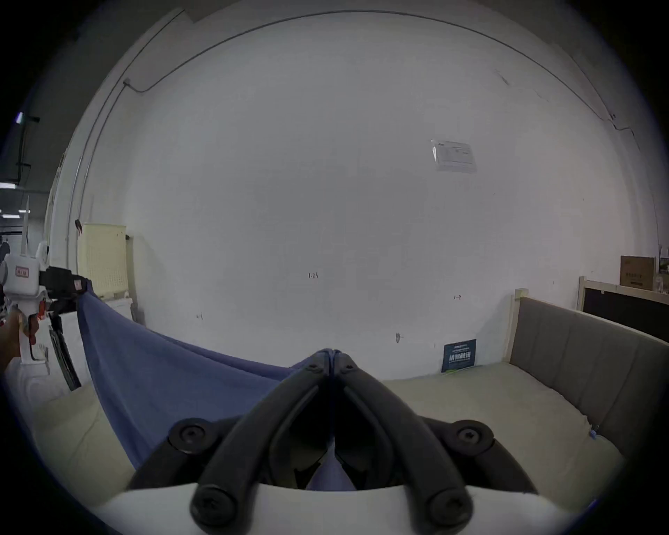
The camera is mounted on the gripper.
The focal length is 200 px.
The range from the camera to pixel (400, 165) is 74.0 cm.
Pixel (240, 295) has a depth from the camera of 83.1 cm.
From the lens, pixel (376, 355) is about 78.6 cm away.
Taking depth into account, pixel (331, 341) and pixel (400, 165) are 80.4 cm apart.
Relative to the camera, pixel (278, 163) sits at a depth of 78.4 cm.
